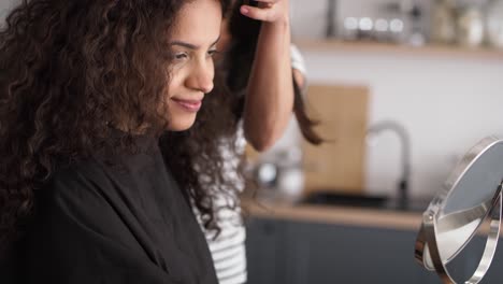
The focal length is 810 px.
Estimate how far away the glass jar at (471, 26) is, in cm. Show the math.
Edge pixels: (470, 5), (469, 47)
Physical size ≈ 16.9 cm
Apparent size = √((470 - 469)² + (47 - 5)²) = 42 px
Depth = focal length · physical size / apparent size = 810 · 16.9 / 42 = 325.9 cm
